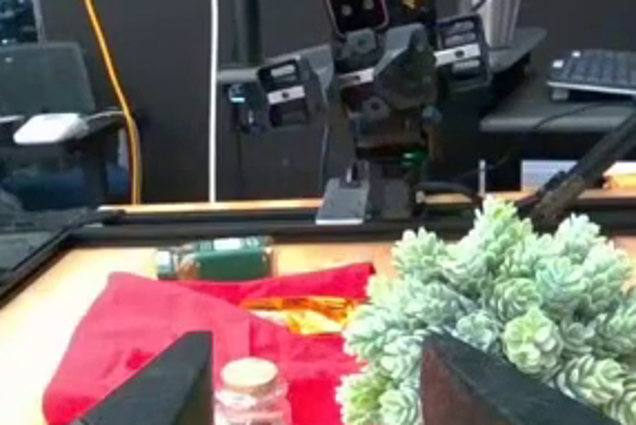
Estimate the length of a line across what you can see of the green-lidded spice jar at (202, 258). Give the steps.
Actual span ≈ 12.1 cm
Endpoints: (156, 258), (272, 258)
Span in the image = 272 - 156 = 116 px
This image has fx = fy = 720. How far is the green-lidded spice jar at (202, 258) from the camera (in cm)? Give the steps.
Distance = focal length * actual span / span in the image = 720 * 12.1 / 116 = 75.1 cm
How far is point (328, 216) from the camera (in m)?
0.790
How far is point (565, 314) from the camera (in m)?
0.291
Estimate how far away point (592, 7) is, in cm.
258.1
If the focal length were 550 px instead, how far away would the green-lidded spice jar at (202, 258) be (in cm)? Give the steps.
Distance = focal length * actual span / span in the image = 550 * 12.1 / 116 = 57.4 cm
